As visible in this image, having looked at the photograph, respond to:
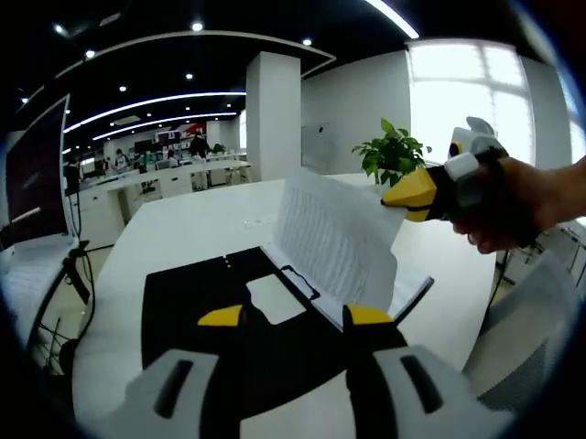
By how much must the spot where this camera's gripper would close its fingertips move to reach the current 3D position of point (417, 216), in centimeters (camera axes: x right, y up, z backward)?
(10.7, 6.1, -3.2)

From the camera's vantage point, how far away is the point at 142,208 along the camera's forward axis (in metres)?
0.74

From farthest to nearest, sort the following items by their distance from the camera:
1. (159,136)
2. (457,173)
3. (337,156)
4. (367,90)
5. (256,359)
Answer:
(159,136) → (337,156) → (367,90) → (256,359) → (457,173)

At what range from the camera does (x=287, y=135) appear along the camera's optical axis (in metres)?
2.88

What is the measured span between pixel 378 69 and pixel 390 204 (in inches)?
127.81

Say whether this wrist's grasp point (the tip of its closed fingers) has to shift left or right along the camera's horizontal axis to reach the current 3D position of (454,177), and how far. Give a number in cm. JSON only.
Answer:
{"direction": "right", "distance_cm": 13.0}

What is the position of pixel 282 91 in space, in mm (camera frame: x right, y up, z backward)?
(-197, 2005, -2542)

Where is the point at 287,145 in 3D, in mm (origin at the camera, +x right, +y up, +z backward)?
(-128, 1185, -2940)

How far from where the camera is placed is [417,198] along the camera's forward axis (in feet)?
0.44

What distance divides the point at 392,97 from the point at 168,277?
3051mm

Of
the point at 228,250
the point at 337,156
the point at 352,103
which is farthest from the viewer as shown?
the point at 337,156

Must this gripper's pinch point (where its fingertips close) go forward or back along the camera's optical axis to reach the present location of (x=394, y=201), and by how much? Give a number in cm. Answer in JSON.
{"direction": "forward", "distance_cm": 2.8}

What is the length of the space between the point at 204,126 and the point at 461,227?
7.50m

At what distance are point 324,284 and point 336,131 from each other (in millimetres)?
3327

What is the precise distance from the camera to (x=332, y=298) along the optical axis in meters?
0.27

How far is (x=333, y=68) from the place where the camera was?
2.81m

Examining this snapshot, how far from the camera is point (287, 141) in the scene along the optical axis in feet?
9.55

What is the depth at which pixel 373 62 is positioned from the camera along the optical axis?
2111 mm

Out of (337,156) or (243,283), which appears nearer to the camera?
(243,283)

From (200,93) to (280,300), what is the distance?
5382 mm

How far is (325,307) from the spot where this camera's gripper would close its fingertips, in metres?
0.16

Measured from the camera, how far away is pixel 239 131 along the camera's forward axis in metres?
6.01

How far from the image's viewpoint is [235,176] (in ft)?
15.25

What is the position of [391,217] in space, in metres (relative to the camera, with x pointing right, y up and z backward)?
(0.083, 0.002, -0.151)

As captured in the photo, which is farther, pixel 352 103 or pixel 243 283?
pixel 352 103

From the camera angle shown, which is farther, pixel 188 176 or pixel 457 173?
pixel 188 176

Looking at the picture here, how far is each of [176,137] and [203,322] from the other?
534.3cm
